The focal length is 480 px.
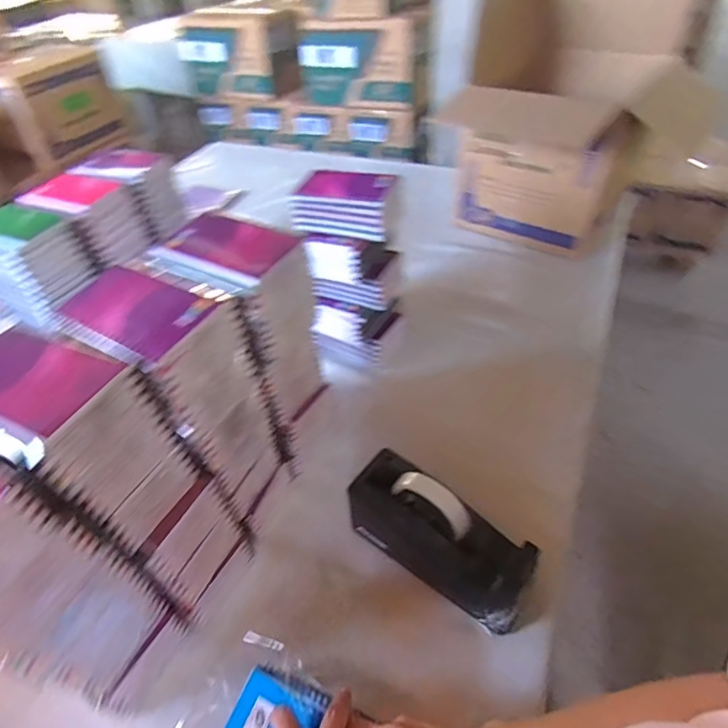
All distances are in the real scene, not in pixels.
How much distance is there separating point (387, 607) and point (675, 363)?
1.697 metres

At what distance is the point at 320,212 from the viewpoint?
2.127 feet

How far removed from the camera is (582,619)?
4.041 ft

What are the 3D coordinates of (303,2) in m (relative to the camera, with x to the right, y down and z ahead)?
(-0.212, -1.252, 1.663)

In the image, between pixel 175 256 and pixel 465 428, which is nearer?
pixel 175 256

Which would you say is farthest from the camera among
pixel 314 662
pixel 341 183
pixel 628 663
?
pixel 628 663

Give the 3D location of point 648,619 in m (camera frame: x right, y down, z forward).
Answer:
(0.694, 0.629, 1.235)

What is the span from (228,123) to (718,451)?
7.135 ft

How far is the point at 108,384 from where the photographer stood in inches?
13.13

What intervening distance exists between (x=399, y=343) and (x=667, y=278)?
1869mm

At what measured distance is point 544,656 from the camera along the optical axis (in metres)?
0.497

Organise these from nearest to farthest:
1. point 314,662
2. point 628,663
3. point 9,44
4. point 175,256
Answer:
point 175,256 < point 314,662 < point 628,663 < point 9,44

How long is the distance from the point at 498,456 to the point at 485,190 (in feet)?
1.891

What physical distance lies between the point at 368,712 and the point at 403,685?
0.043m

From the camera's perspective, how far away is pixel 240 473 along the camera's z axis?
522 millimetres

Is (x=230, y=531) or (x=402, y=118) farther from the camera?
(x=402, y=118)

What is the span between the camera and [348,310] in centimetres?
72.7

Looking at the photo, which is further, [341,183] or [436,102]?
[436,102]

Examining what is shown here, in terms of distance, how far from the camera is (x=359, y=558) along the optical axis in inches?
22.71

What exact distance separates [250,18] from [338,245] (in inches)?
62.81

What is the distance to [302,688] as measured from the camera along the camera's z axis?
43.4 cm

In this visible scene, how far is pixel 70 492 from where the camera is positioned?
33.0 centimetres

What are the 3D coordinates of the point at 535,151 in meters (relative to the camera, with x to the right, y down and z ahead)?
(0.299, -0.374, 0.871)
